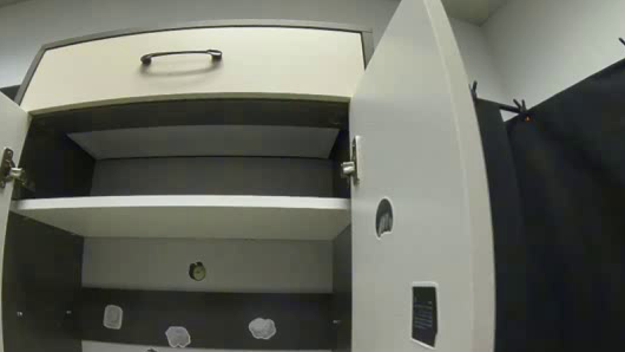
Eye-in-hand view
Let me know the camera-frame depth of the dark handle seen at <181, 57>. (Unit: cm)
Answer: Approx. 51.7 centimetres
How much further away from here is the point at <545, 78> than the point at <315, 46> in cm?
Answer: Approx. 106.9 centimetres
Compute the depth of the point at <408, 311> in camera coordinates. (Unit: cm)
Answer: Approx. 25.8 centimetres
